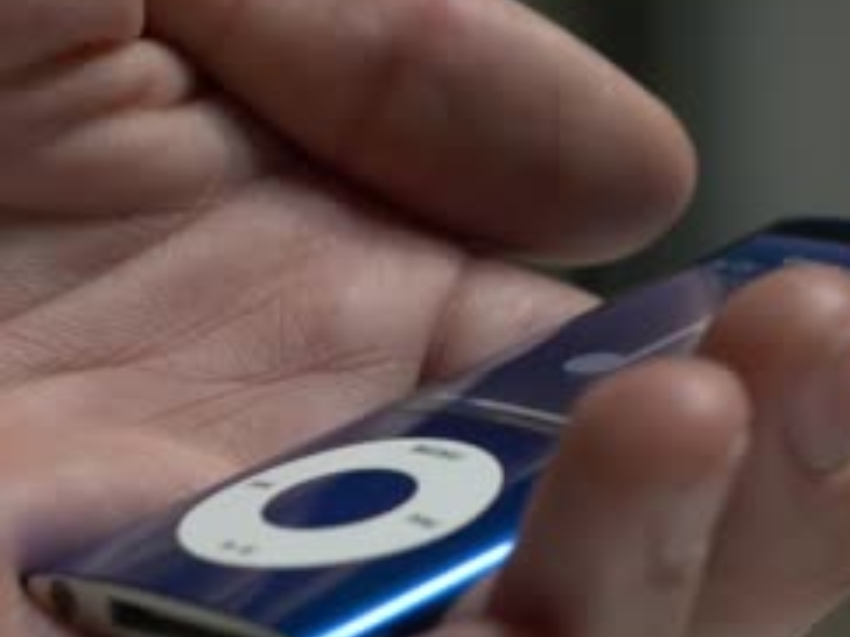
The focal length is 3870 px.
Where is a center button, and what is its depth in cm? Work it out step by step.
Position in the image: (341, 498)
Edges: (264, 516), (414, 484)
Span in pixels = √((414 − 264)² + (516 − 484)²) = 153 px
Physical span ≈ 1.2 cm
Distance from the camera = focal length × physical span ÷ span in pixels = 3870 × 1.2 ÷ 153 = 30.4 cm
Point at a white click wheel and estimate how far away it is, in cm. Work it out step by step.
Position in the image: (351, 505)
Edges: (180, 537), (501, 474)
Span in pixels = √((501 − 180)² + (537 − 474)²) = 327 px
Physical span ≈ 2.6 cm
Distance from the camera = focal length × physical span ÷ span in pixels = 3870 × 2.6 ÷ 327 = 30.8 cm
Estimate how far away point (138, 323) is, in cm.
36.9
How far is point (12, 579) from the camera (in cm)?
31.0
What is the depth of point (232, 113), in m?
0.385
